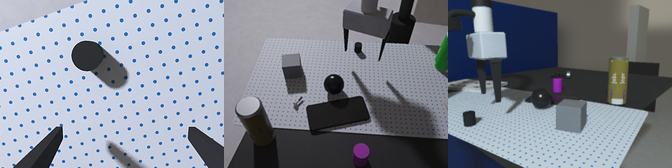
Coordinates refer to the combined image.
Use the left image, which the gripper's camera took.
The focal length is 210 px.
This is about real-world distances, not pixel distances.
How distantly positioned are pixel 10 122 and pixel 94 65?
0.365 ft

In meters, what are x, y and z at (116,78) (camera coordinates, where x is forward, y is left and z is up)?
(0.197, -0.004, 0.006)

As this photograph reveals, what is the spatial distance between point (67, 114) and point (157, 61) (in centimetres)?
10.2

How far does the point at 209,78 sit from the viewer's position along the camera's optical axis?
0.642 ft

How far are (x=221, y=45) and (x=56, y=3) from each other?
0.834 meters

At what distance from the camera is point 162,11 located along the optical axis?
0.185m

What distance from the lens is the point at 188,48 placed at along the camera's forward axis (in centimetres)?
19.1

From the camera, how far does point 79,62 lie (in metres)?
0.167

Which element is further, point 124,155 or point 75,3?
point 75,3

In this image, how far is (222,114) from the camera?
7.96 inches

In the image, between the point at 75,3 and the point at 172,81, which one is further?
the point at 75,3

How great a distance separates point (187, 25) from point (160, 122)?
96 mm

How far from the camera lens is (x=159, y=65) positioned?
19.4cm

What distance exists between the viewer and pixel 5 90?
0.201 metres

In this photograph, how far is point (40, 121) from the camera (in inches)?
8.15

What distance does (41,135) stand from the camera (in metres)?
0.210

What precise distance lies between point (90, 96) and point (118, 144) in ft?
0.188

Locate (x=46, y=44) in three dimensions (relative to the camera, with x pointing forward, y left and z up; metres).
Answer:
(0.193, 0.060, 0.036)

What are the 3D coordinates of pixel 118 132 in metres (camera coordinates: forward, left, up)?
(0.208, -0.007, -0.049)

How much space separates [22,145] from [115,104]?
10.6cm
